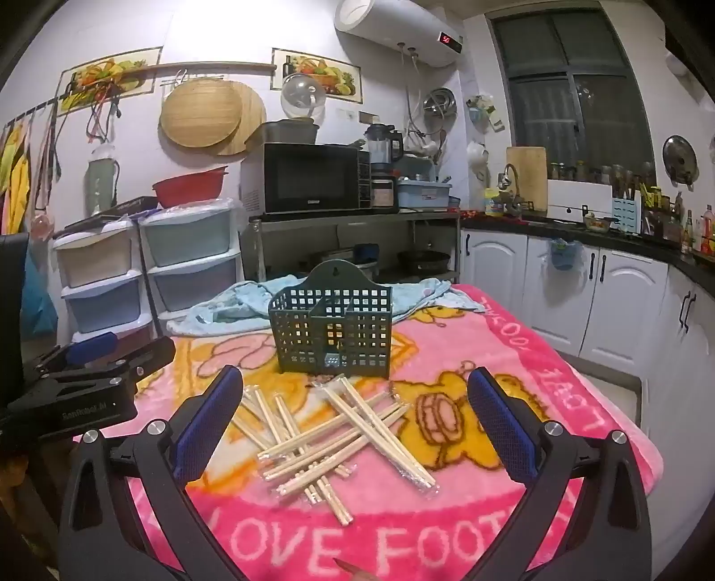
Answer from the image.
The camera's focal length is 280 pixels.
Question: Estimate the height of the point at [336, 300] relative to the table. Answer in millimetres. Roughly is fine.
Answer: It's 96 mm up.

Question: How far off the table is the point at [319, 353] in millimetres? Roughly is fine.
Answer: It's 38 mm up.

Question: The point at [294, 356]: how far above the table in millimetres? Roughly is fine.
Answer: Its height is 29 mm.

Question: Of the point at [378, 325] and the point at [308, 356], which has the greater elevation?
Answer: It's the point at [378, 325].

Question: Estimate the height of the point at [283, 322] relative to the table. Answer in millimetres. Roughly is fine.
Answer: Its height is 87 mm.

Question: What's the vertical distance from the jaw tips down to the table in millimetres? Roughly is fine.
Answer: The drop is 168 mm.

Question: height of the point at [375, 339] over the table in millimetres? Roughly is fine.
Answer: It's 64 mm up.

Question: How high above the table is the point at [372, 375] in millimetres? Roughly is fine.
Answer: Its height is 0 mm.

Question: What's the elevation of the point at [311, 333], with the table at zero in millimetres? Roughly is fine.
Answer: It's 71 mm up.

